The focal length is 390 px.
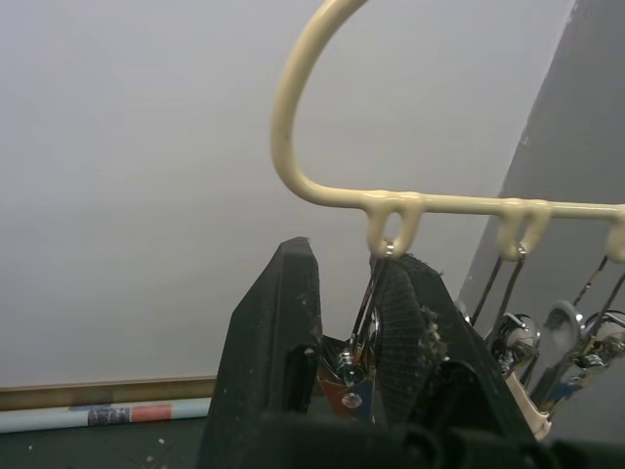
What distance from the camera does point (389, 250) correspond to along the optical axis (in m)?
0.096

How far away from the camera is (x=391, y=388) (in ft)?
0.247

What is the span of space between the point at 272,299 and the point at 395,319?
0.085 feet

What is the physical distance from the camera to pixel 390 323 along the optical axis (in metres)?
0.083

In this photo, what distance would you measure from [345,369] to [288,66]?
0.075 m

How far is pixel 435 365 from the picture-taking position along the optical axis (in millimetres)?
64

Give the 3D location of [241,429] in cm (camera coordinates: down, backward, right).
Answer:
(2.8, -5.6, -1.1)

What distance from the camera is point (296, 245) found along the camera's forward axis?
0.290 ft

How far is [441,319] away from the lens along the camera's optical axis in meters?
0.071

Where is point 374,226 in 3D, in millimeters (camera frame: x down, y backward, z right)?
(-3, -95, 15)

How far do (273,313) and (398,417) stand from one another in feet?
0.097

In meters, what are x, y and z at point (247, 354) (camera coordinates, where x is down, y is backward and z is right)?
(0.019, -0.063, -0.011)

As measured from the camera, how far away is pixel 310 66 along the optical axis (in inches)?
3.11

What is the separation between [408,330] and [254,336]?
29 mm

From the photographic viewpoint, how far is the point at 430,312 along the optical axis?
0.237ft

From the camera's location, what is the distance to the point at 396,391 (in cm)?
7.2
